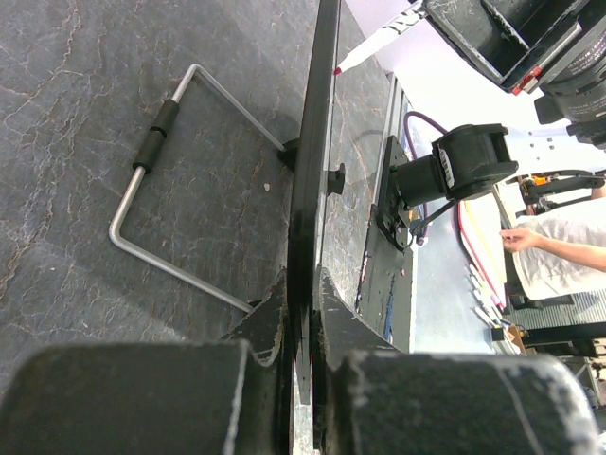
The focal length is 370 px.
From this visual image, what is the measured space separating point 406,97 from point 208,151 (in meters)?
0.613

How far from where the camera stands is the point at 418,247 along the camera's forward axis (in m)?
0.568

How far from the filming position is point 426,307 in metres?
0.529

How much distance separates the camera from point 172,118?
0.775 feet

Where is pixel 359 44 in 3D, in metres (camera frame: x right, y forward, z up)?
(0.082, 0.603, 0.301)

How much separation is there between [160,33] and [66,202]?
0.475 feet

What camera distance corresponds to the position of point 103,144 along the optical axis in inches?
7.81

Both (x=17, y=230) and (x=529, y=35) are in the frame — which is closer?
(x=17, y=230)

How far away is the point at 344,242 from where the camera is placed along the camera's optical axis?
15.16 inches

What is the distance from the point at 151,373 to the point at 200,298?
7.54 inches

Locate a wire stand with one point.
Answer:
(155,142)

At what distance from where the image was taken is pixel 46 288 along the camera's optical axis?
16.0 cm

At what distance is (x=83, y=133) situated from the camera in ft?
0.626

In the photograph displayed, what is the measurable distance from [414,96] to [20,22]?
70.8 centimetres

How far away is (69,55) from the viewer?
196 mm

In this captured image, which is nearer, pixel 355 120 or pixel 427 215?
pixel 355 120

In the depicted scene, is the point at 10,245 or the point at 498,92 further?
the point at 498,92

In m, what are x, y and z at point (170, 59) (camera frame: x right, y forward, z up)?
(-0.095, 0.255, 0.117)

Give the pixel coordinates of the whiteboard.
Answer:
[312, 171]
